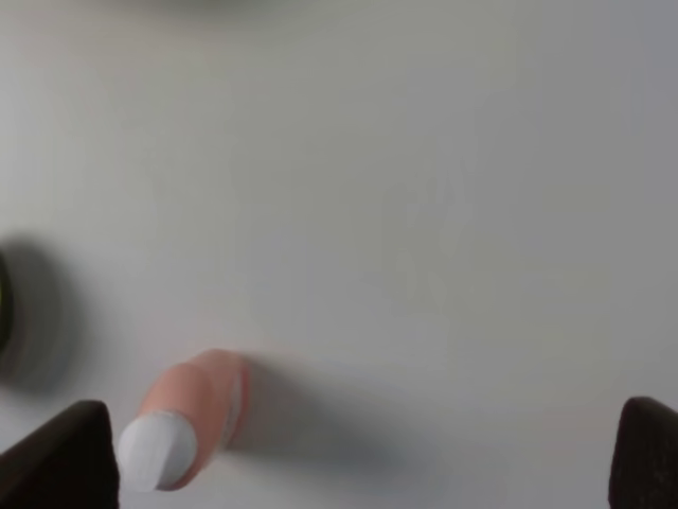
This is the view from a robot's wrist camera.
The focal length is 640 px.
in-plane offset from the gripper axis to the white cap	70 mm to the left; 92 mm down
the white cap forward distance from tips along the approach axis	108 mm
